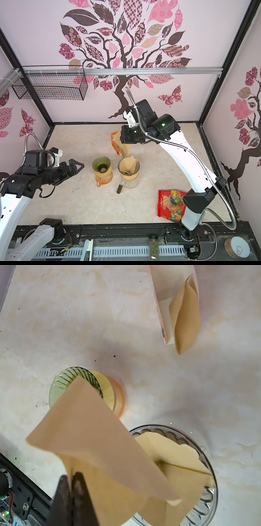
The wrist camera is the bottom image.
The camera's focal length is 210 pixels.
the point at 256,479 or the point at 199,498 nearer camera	point at 199,498
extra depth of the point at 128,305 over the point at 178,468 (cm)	17.7
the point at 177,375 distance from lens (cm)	43.5
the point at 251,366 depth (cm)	41.0
